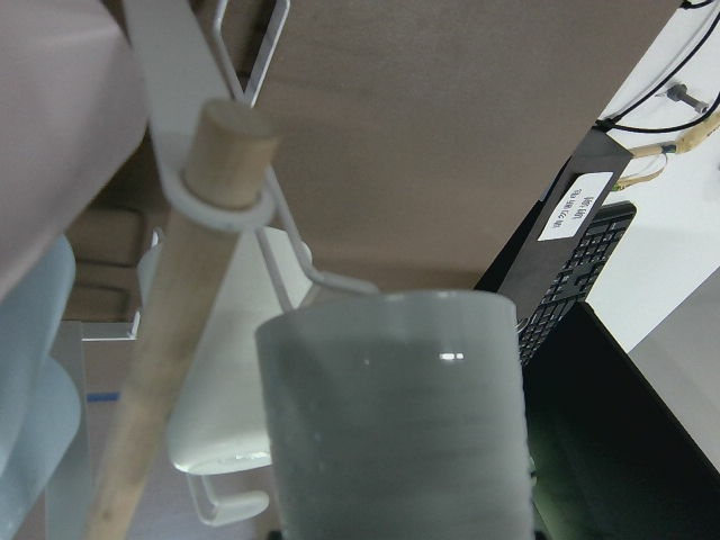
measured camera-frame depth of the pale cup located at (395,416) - 11 cm
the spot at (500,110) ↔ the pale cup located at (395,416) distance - 27 cm
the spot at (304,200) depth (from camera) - 33 cm
